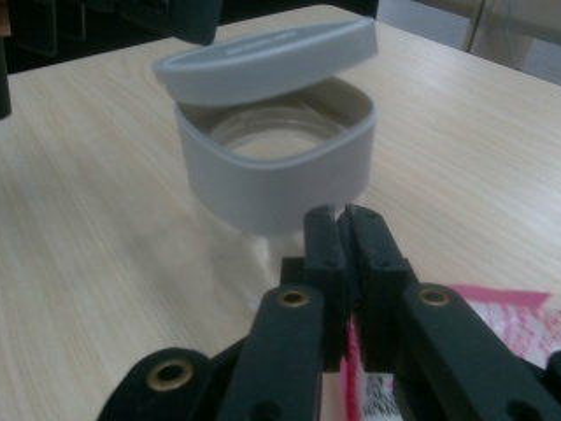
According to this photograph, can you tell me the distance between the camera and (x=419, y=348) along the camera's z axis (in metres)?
0.060

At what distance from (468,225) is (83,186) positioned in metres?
0.275

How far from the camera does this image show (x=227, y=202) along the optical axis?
0.155 m

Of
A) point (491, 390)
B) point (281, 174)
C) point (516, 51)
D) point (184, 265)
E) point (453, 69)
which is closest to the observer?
point (491, 390)

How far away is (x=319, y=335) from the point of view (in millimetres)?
61

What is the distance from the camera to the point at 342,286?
7.7 centimetres

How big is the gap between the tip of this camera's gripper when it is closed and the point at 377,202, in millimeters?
162

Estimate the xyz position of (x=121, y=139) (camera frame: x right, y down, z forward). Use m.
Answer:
(-0.135, -0.061, 0.334)

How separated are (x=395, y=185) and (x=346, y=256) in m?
0.202

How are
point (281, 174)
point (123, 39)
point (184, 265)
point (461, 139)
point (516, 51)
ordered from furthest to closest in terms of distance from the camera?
point (516, 51) > point (123, 39) > point (461, 139) > point (184, 265) > point (281, 174)

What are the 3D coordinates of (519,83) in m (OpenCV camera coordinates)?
(0.256, -0.136, 0.389)

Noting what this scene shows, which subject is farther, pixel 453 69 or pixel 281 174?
pixel 453 69

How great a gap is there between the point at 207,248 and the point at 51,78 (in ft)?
1.045

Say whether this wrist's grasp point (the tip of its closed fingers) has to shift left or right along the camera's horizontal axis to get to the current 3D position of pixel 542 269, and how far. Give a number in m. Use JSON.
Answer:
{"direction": "right", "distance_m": 0.141}

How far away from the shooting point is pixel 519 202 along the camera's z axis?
0.259 meters

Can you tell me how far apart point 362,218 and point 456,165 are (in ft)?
0.760

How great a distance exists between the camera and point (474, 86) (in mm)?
388

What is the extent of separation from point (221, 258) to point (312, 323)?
0.175 metres

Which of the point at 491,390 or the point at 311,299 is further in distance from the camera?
the point at 311,299

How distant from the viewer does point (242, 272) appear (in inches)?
8.90

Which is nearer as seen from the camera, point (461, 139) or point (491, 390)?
point (491, 390)

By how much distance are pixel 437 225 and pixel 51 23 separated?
231 millimetres

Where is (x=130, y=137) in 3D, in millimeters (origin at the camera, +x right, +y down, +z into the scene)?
(-128, -62, 335)

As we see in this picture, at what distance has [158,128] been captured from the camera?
345mm

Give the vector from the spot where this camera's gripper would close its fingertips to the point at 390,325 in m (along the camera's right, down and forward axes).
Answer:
(0.006, 0.016, -0.037)

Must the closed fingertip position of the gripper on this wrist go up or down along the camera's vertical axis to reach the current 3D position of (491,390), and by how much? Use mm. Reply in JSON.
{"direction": "down", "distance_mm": 17}

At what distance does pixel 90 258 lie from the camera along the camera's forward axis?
0.239 meters
